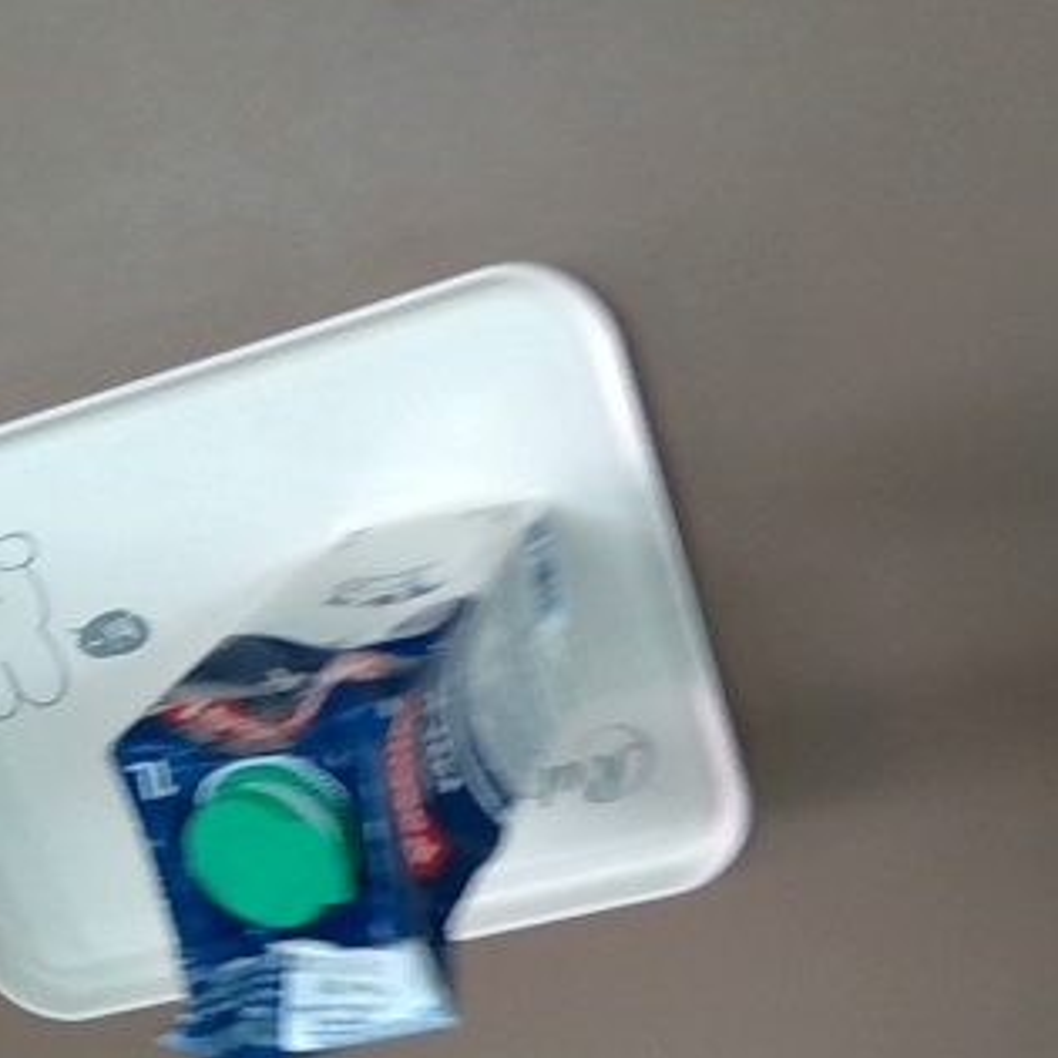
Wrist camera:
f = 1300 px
**Hey, how wide's the green cap near 270,831?
A) 15.3 cm
B) 9.4 cm
C) 5.8 cm
D) 3.5 cm**
D

**Camera distance of the green cap near 270,831?
A) 7.1 cm
B) 13.4 cm
C) 25.4 cm**
C

